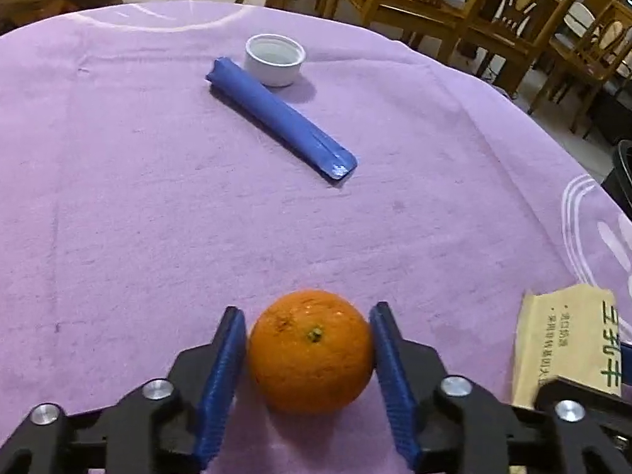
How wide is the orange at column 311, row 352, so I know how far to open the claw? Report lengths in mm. roughly 35 mm
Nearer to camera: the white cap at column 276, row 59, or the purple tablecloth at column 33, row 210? the purple tablecloth
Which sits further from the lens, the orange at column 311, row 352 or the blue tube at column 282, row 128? the blue tube
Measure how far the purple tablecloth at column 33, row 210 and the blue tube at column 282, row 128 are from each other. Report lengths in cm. roughly 11.4 cm
